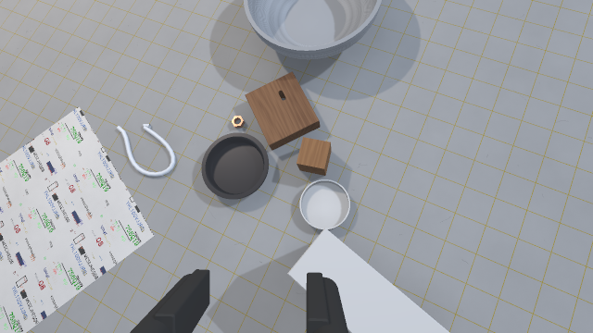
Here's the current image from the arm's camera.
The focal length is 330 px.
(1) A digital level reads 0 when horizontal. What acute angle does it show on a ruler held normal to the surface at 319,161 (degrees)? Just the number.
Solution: 90
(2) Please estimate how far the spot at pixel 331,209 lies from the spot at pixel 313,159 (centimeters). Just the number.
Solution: 5.8
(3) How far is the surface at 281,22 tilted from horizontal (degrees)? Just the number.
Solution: 27
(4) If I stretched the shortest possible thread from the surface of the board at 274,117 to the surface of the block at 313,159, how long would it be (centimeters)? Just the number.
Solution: 1.3
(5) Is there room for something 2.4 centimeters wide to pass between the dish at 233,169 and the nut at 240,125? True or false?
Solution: false
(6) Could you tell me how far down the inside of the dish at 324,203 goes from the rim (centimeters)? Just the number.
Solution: 0.8
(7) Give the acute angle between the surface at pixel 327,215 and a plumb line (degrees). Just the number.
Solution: 90
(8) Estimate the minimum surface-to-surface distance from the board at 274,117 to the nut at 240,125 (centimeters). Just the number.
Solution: 1.5
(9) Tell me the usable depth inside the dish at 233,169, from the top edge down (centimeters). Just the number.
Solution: 1.2
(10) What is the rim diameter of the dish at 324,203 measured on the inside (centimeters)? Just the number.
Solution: 5.0
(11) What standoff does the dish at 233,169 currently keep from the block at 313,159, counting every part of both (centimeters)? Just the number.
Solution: 3.3
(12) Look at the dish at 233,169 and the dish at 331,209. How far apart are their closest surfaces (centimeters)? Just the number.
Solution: 4.4
